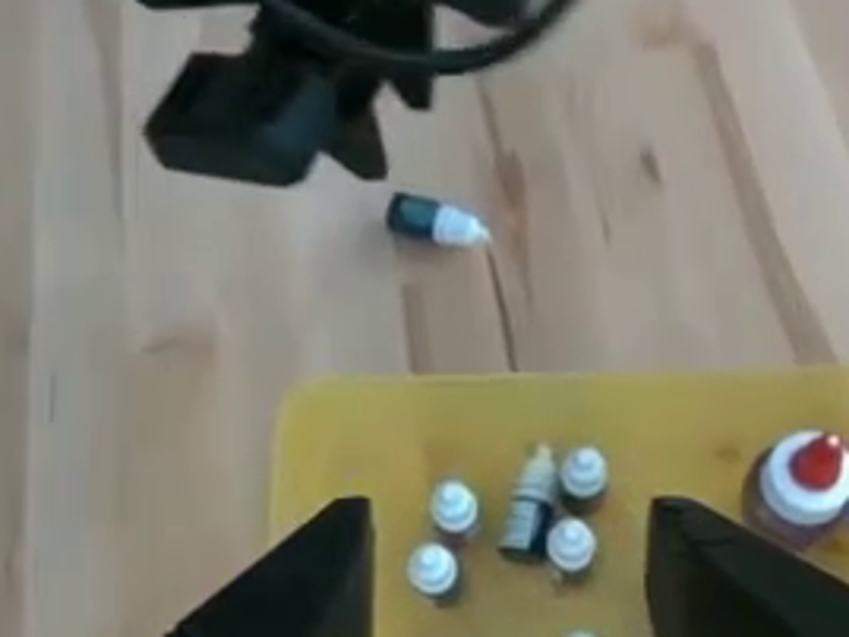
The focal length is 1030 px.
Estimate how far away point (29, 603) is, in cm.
43.5
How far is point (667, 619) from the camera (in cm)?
10.8
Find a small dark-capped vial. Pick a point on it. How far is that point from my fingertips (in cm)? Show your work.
Where the fingertips would meet: at (532, 553), depth ≈ 10.9 cm
Small dark-capped vial: at (534, 506), depth ≈ 40.9 cm
Forward = object depth − fingertip depth = 40.9 − 10.9 = 30.0 cm
Right of the fingertips ≈ 3.0 cm
Down from the fingertips ≈ 3.2 cm
Total distance = √(forward² + right² + down²) = √(30.0² + 3.0² + 3.2²) = 30.3 cm
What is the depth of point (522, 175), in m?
0.499
